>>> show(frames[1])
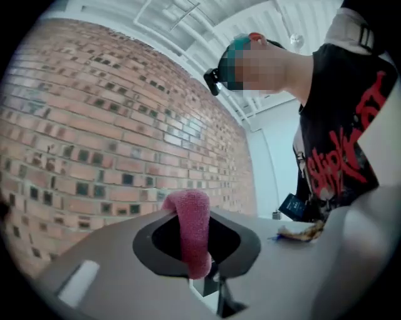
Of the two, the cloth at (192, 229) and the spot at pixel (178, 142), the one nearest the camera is the cloth at (192, 229).
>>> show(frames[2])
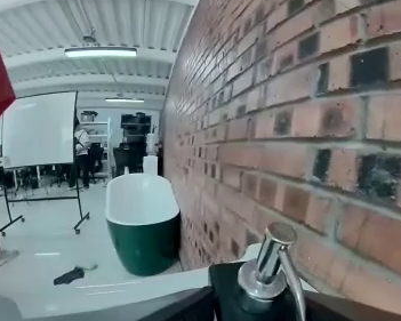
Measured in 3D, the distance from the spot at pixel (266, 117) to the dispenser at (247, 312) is 32.7 cm.
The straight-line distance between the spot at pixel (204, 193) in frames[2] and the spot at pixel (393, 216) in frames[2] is 66.1 cm.
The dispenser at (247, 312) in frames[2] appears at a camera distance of 6.6 cm.
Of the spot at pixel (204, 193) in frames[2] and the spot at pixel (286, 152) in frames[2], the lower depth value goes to the spot at pixel (286, 152) in frames[2].
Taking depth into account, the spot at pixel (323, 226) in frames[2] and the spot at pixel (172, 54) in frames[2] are 421.8 cm apart.
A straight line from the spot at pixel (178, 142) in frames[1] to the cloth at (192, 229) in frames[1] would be 53.4 cm long.
